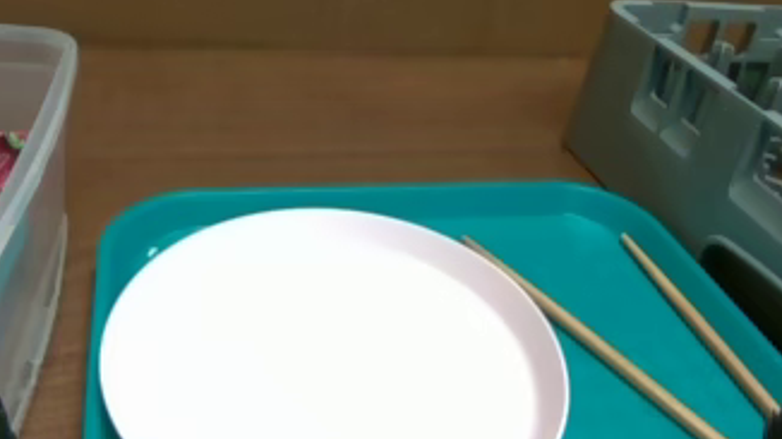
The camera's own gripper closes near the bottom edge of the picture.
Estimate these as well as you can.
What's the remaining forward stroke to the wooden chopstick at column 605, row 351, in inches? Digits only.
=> 8.5
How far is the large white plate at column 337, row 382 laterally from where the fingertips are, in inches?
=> 0.9 left
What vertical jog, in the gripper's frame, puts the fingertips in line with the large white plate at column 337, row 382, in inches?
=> 6.0 down
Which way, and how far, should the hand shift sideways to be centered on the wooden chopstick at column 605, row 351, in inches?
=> 3.9 right
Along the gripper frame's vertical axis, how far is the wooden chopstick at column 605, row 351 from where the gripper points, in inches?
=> 6.5 down
